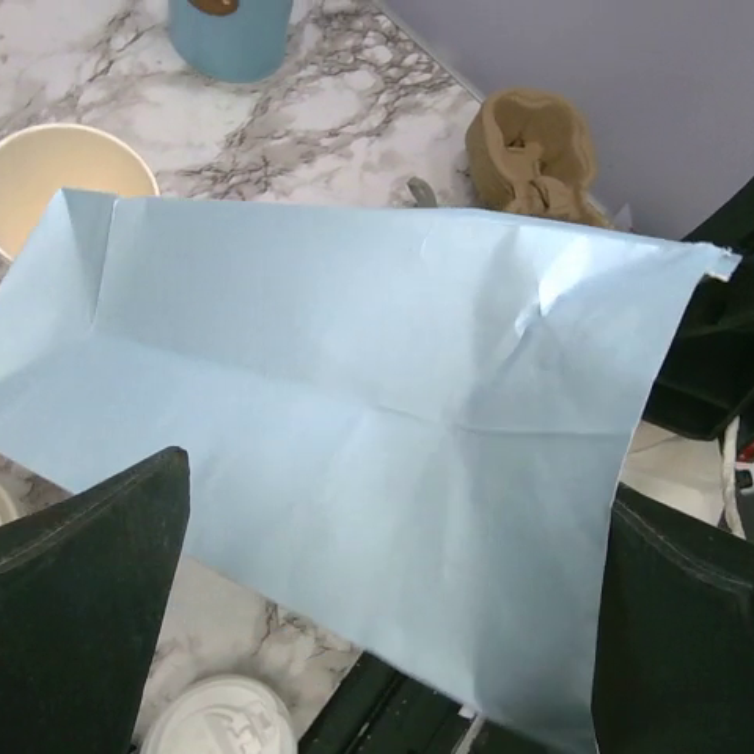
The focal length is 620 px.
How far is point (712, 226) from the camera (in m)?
0.192
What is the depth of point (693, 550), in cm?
8.4
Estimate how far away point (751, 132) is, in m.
0.543
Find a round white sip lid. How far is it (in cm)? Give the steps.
Pixel: (223, 728)
Edge pixels: (161, 714), (289, 714)
Size in the image = 289 - 161 = 128 px
Physical size ≈ 8.2 cm
Distance from the camera = focal length × physical size / size in the image = 620 × 8.2 / 128 = 39.7 cm
